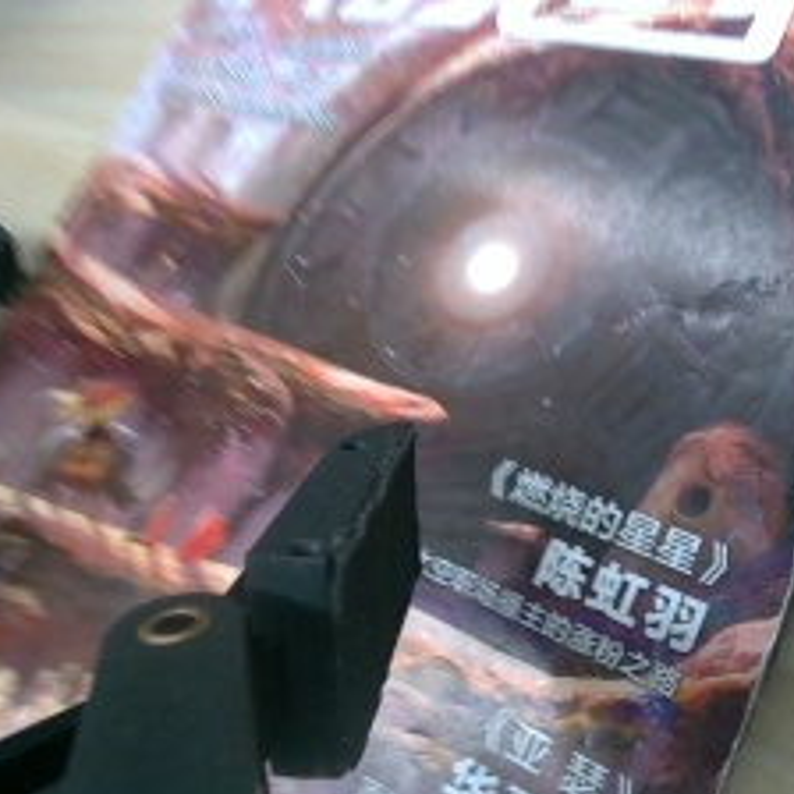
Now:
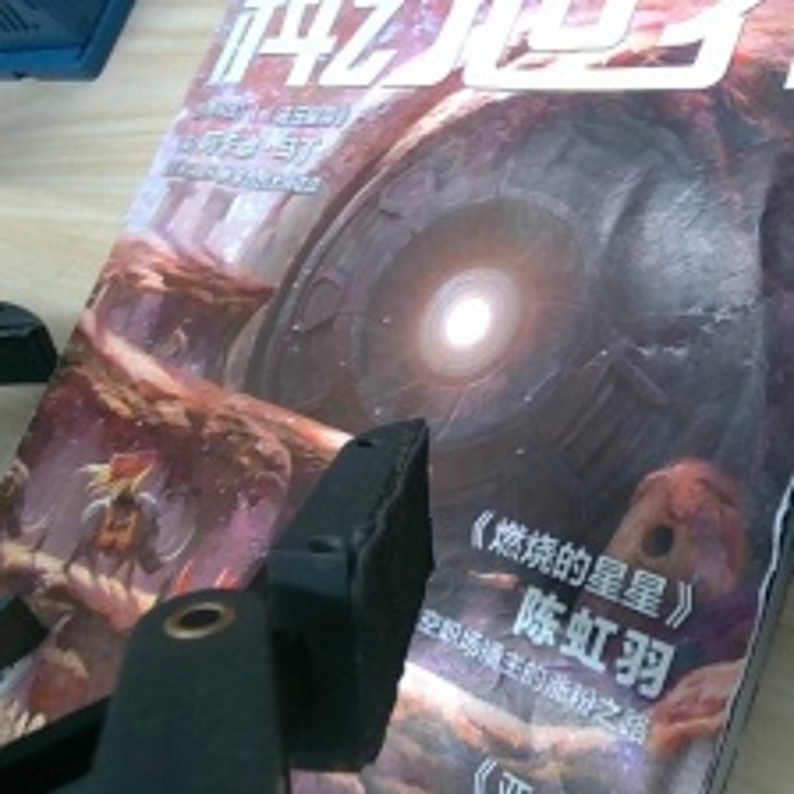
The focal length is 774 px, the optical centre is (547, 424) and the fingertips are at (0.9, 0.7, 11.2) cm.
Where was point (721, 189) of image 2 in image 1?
[768, 164]
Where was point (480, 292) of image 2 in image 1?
[507, 239]
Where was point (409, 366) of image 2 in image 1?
[427, 309]
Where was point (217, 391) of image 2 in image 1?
[209, 323]
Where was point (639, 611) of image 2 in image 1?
[673, 568]
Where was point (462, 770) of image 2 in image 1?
[474, 721]
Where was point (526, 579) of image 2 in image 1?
[550, 531]
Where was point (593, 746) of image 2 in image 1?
[619, 699]
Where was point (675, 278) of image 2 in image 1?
[718, 244]
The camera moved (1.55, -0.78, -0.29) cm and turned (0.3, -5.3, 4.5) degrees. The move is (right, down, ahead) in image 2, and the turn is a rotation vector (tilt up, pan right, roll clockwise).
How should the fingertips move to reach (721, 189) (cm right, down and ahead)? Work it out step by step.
Match in image 1: (768, 164)
Lens distortion: small
With the camera's turn undone = (768, 164) rotated by (-0.3, 5.3, -4.5) degrees = (825, 141)
Parallax in x = 825 - 721 = 104 px
Pixels from centre = 825 - 547 = 278 px
Depth = (focal length * move right - pixels from centre * move ahead) / parallax = (774 * 1.55 - 278 * (-0.29)) / 104 = (1199.7 - (-80.62)) / 104 = 1280.32 / 104 = 12.3 cm
Right of the camera = (x - centre x) * depth / focal length = (721 - 547) * 12.3 / 774 = 2.8 cm
Down from the camera = (y - centre y) * depth / focal length = (189 - 424) * 12.3 / 774 = -3.7 cm
From the fingertips = (right, down, depth) - fingertips = (2.8, -3.7, 12.3) - (0.9, 0.7, 11.2) = (1.9, -4.4, 1.1) cm
If I closed now, would that point be between the fingertips? no
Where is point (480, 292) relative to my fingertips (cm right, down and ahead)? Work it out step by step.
Match in image 1: (507, 239)
Lens distortion: small
With the camera's turn undone = (507, 239) rotated by (-0.3, 5.3, -4.5) degrees = (564, 244)
Parallax in x = 564 - 480 = 84 px
Pixels from centre = 564 - 547 = 17 px
Depth = (focal length * move right - pixels from centre * move ahead) / parallax = (774 * 1.55 - 17 * (-0.29)) / 84 = (1199.7 - (-4.93)) / 84 = 1204.63 / 84 = 14.3 cm
Right of the camera = (x - centre x) * depth / focal length = (480 - 547) * 14.3 / 774 = -1.2 cm
Down from the camera = (y - centre y) * depth / focal length = (292 - 424) * 14.3 / 774 = -2.4 cm
From the fingertips = (right, down, depth) - fingertips = (-1.2, -2.4, 14.3) - (0.9, 0.7, 11.2) = (-2.1, -3.1, 3.1) cm
If I closed now, would that point be between the fingertips? no
